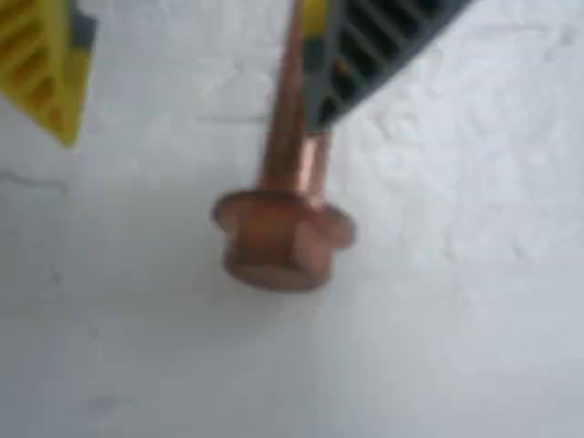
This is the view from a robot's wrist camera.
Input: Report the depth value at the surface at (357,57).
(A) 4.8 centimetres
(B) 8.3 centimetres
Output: B
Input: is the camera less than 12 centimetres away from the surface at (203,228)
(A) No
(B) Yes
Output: A
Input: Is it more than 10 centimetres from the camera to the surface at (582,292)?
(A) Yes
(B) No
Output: A
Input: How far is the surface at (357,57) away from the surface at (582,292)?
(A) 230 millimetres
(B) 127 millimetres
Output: B
